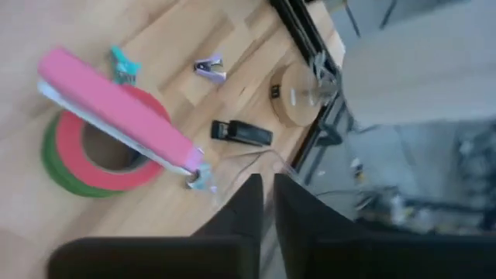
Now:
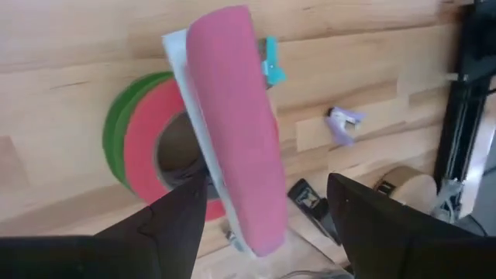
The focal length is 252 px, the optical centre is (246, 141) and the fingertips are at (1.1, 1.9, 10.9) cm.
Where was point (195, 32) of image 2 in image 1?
[48, 77]
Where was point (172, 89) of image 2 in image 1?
[69, 115]
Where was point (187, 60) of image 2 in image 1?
[59, 92]
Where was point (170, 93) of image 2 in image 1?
[70, 117]
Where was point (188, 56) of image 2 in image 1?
[57, 90]
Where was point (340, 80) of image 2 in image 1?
[187, 41]
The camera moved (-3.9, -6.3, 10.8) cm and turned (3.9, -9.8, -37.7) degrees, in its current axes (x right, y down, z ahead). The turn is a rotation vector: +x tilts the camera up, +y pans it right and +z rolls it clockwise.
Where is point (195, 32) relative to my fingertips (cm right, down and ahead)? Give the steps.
Same point in image 1: (48, 77)
Lens distortion: small, but the shift is too small to rely on once the turn is undone
Depth ≈ 8.9 cm
Right of the camera = (x - centre x) × depth / focal length = (195 - 246) × 8.9 / 252 = -1.8 cm
Down from the camera = (y - centre y) × depth / focal length = (32 - 141) × 8.9 / 252 = -3.8 cm
Offset = (right, down, depth) - fingertips = (-1.8, -3.8, 8.9) - (1.1, 1.9, 10.9) = (-2.9, -5.7, -2.0) cm
Is that point where the fingertips would close? no
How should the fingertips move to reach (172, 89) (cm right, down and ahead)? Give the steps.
Same point in image 1: (69, 115)
Lens distortion: small, but the shift is too small to rely on once the turn is undone
Depth ≈ 16.9 cm
Right of the camera = (x - centre x) × depth / focal length = (172 - 246) × 16.9 / 252 = -5.0 cm
Down from the camera = (y - centre y) × depth / focal length = (89 - 141) × 16.9 / 252 = -3.5 cm
Offset = (right, down, depth) - fingertips = (-5.0, -3.5, 16.9) - (1.1, 1.9, 10.9) = (-6.1, -5.4, 6.0) cm
Is that point where the fingertips would close? no
